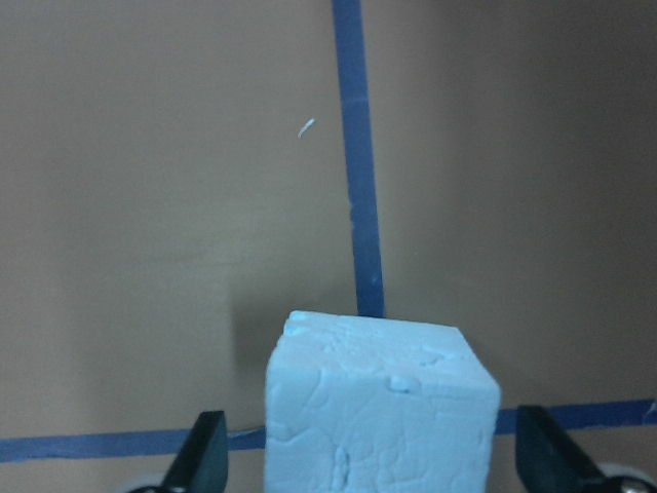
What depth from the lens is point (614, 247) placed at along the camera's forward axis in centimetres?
17.0

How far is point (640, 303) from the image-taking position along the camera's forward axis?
17.2 centimetres

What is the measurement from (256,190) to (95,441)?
0.386 feet

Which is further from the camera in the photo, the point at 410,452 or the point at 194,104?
the point at 194,104

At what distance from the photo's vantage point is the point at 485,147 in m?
0.169

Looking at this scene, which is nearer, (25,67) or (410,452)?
(410,452)

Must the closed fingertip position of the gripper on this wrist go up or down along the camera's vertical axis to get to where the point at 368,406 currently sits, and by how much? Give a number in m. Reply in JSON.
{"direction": "up", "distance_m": 0.019}

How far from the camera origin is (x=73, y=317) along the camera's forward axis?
0.182 m

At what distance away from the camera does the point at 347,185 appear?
172 mm

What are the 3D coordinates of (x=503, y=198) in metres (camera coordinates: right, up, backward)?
(0.062, 0.018, -0.170)

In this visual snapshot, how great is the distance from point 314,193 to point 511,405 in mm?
108

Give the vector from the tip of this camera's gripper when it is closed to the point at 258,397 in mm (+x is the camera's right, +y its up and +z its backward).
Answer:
(-40, 0, -22)

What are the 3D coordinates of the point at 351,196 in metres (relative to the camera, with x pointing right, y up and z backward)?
(0.007, 0.019, -0.172)

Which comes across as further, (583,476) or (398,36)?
(398,36)

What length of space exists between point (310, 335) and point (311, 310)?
35 mm

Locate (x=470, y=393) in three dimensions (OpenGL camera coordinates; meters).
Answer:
(0.034, -0.035, -0.115)

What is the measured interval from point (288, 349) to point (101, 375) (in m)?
0.099

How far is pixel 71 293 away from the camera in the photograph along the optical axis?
0.594ft

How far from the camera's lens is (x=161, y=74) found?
17.1 cm

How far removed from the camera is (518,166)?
16.9cm

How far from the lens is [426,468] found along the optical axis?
11.7cm

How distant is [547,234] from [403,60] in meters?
0.080

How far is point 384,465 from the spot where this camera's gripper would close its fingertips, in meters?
0.043

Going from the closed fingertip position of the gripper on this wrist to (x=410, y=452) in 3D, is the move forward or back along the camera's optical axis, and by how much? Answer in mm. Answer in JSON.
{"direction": "back", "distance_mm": 43}

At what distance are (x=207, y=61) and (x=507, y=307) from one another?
14.0cm
